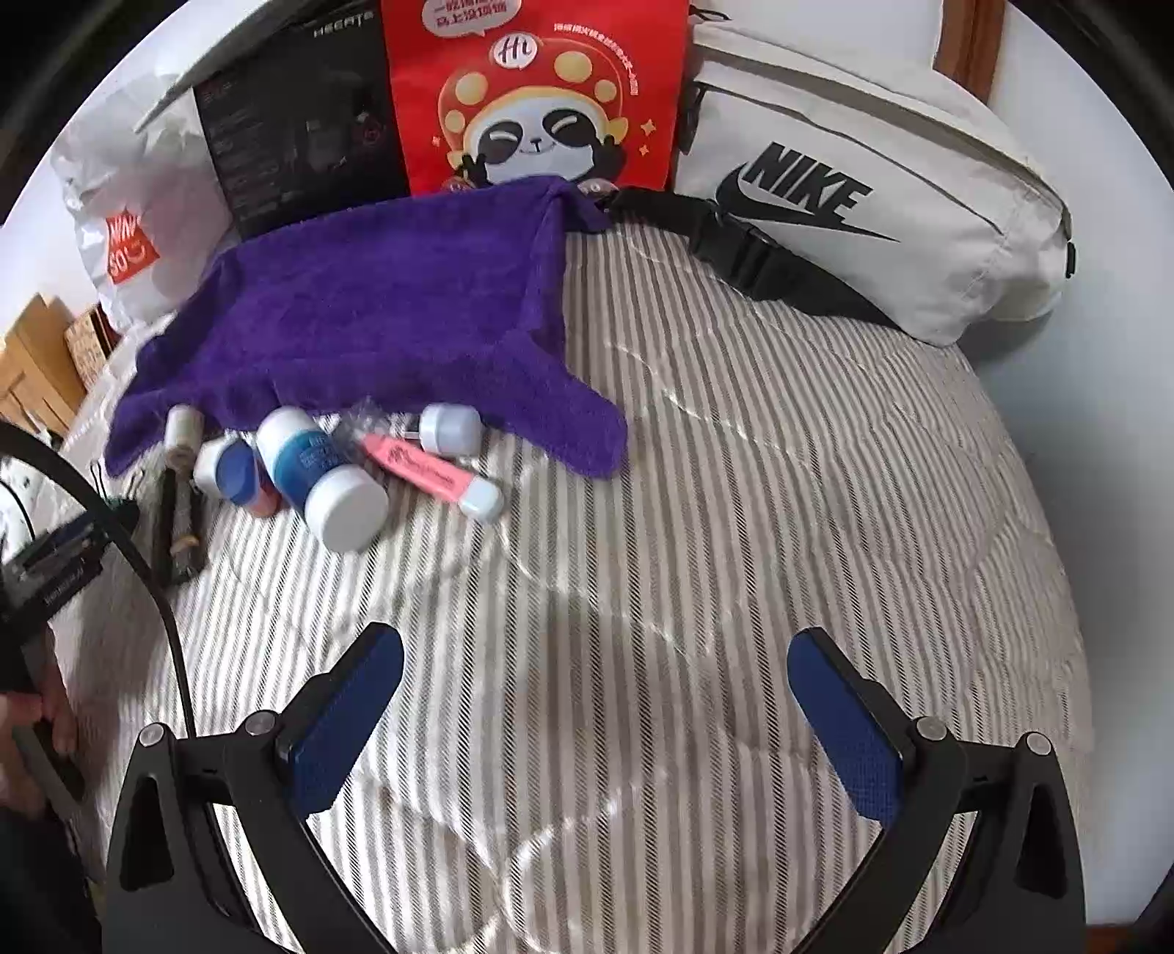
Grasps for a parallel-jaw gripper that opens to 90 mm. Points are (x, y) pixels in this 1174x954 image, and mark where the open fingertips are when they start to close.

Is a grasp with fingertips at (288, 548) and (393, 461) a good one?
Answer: Yes

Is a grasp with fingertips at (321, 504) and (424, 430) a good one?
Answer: No

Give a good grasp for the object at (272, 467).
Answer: [[280, 531], [361, 436]]

